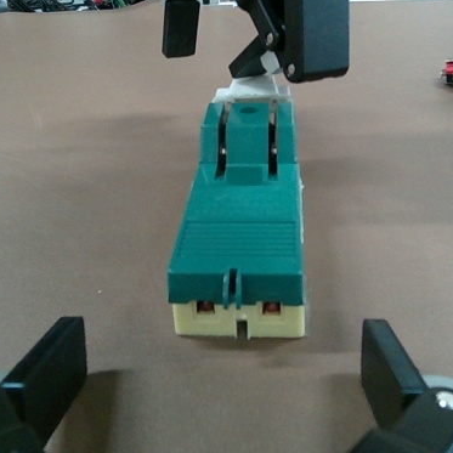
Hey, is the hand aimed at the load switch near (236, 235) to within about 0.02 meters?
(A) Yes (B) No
B
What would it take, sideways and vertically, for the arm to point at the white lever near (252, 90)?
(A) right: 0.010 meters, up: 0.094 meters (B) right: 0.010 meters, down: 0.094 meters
A
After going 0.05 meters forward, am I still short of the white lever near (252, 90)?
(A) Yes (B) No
A
